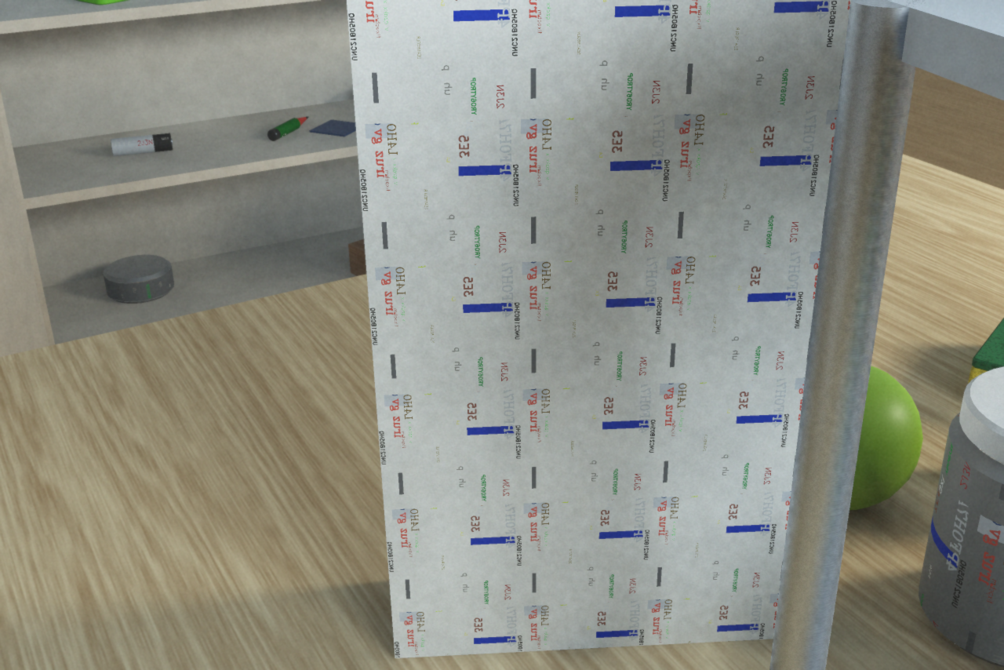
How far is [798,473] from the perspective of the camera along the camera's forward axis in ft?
1.160

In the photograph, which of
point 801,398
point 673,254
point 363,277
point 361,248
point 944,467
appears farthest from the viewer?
point 361,248

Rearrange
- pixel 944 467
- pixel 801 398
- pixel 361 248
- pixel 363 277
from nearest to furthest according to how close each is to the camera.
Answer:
1. pixel 801 398
2. pixel 944 467
3. pixel 363 277
4. pixel 361 248

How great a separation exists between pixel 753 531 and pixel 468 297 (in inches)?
6.31

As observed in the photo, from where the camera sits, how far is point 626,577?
48.3cm

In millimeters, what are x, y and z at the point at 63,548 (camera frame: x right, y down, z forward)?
(-217, 105, 570)

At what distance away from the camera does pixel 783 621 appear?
0.378 m

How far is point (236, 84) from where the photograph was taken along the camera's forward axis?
1525 millimetres

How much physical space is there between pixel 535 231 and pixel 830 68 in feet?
0.376

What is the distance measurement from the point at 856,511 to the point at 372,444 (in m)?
0.263

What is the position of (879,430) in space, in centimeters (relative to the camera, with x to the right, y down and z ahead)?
(18.0, 4.5, 54.8)

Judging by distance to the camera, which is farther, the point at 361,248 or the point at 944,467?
the point at 361,248

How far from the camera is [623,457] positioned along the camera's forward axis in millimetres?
456

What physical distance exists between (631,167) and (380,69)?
93 millimetres

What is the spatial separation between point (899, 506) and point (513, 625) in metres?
0.225

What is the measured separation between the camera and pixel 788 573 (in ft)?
1.214

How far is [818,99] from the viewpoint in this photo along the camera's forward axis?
1.293ft

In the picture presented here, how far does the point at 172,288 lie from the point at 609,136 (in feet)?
3.921

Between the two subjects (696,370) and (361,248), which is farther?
(361,248)

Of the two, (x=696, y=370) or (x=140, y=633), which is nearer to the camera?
(x=696, y=370)

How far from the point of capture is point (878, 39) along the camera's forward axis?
0.945ft

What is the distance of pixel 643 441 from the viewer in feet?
1.486

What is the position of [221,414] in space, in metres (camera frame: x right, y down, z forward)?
(-0.166, 0.047, 0.682)
